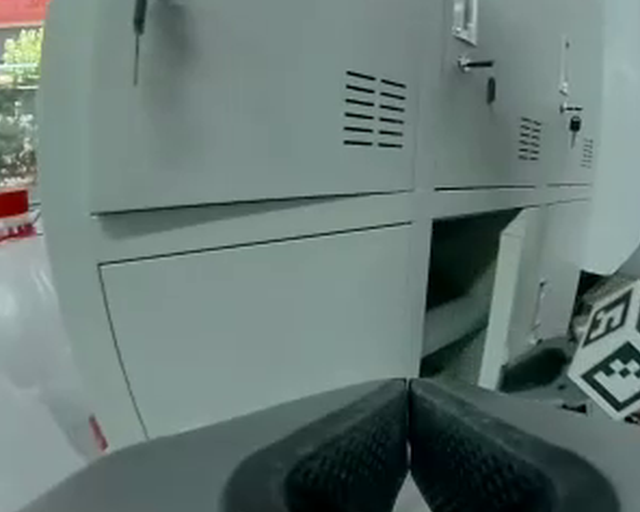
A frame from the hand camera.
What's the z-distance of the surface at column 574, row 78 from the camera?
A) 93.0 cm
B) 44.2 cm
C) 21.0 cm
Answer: B)
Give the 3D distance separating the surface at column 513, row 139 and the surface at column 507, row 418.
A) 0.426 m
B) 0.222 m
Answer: A)
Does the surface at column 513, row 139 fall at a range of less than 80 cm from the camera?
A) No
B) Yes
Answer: B)
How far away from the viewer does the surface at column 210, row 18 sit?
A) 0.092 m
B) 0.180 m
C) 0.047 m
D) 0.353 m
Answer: B)
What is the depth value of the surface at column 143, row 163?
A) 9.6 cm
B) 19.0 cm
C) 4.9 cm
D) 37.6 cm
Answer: B)
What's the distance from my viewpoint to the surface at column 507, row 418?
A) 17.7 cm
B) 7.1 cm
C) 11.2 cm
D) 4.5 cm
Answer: B)
